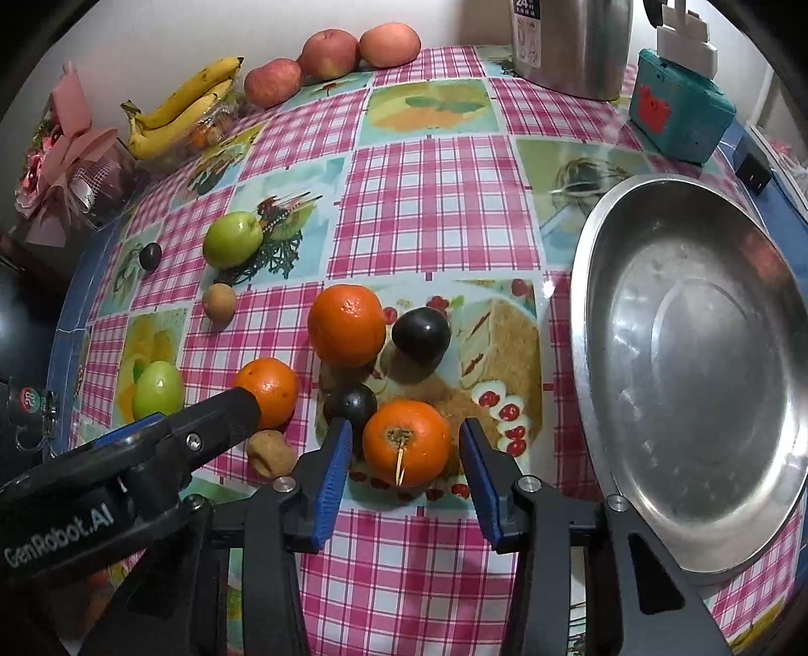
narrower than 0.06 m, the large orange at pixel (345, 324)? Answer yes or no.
Yes.
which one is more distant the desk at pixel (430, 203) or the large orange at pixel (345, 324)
The desk.
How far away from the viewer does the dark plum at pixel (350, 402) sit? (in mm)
132 mm.
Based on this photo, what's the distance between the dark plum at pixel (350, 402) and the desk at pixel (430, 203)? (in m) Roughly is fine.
0.13 m.
